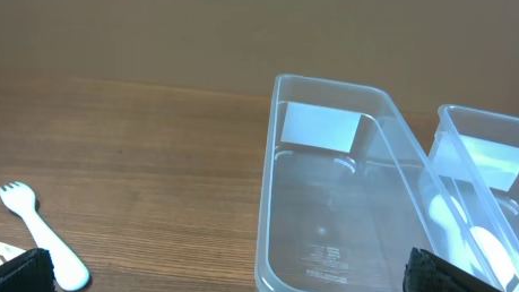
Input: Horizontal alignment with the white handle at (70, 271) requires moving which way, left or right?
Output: Left.
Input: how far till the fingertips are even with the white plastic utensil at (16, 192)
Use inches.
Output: 8.7 in.
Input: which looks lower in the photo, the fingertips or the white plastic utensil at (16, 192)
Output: The fingertips.
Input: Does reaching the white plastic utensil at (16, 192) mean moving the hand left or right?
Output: Left.
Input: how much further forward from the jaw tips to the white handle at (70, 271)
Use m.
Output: 0.136 m.
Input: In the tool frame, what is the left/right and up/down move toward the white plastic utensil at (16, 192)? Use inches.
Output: Left 8.2 in, down 5.1 in.
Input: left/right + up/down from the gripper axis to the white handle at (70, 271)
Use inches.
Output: Left 4.9 in, down 5.7 in.
